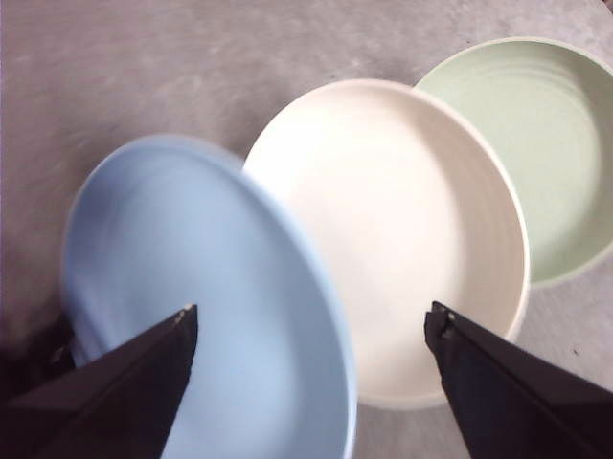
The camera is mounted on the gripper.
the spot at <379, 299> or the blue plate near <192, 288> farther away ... the spot at <379, 299>
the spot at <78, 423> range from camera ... 0.076 metres
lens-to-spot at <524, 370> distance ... 0.090 metres
